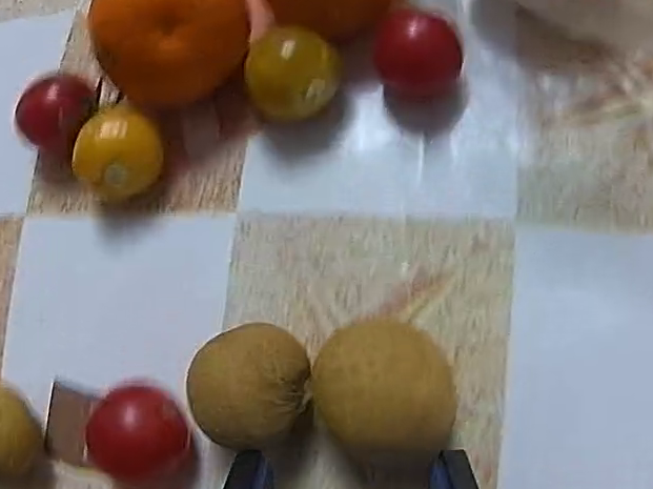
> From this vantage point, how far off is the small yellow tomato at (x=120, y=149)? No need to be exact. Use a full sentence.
From the lens, the small yellow tomato at (x=120, y=149) is about 0.14 metres away.
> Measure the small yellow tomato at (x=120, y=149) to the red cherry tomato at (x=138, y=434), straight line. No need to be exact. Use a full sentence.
The distance separating the small yellow tomato at (x=120, y=149) and the red cherry tomato at (x=138, y=434) is roughly 0.06 metres.
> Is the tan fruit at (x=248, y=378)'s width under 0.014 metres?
no
